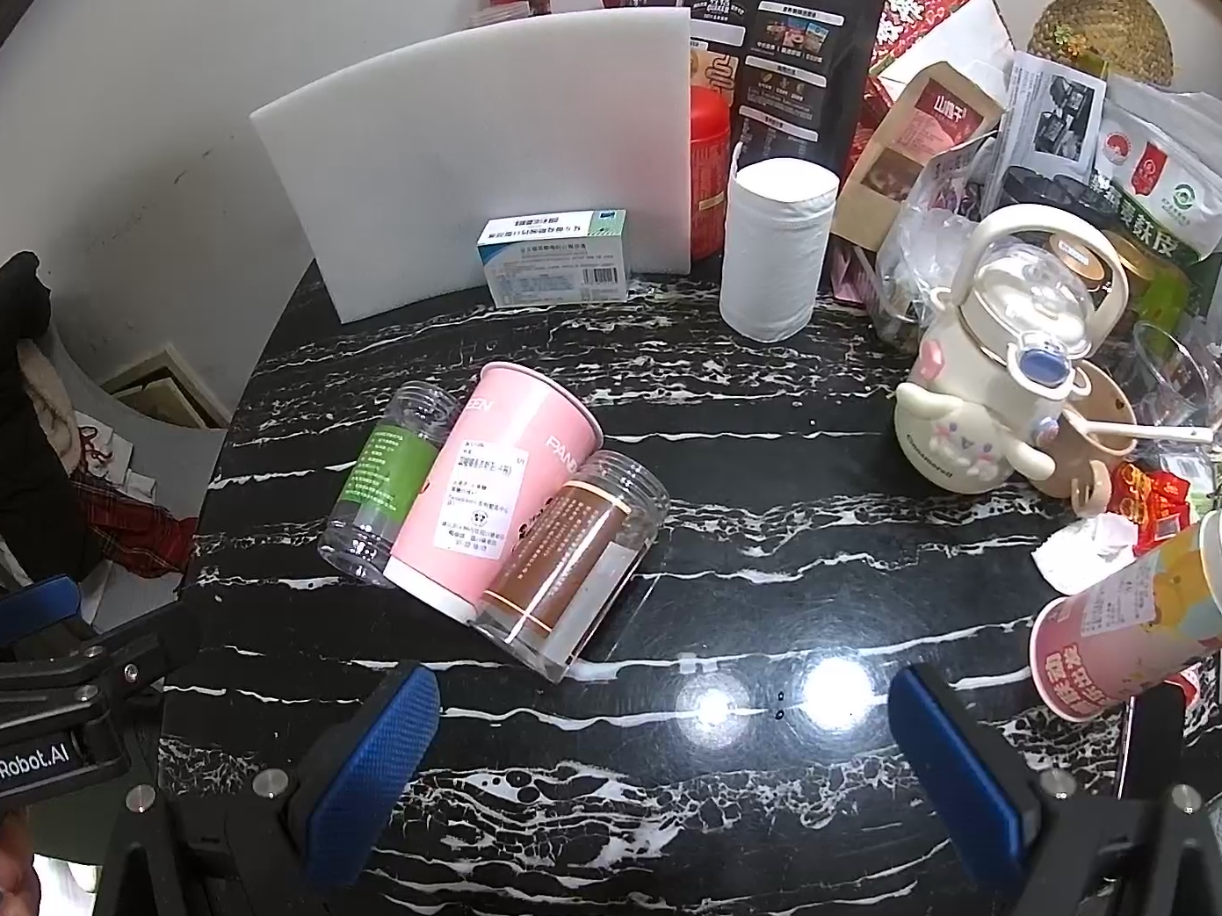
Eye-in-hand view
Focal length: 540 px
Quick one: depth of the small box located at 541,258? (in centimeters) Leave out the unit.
40.1
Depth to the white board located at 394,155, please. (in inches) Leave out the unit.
12.9
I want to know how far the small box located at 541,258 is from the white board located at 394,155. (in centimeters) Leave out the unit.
15.8
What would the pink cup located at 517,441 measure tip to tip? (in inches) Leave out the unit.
5.5
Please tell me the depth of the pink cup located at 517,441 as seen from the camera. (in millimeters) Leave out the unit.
285
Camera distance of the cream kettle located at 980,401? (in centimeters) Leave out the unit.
25.8
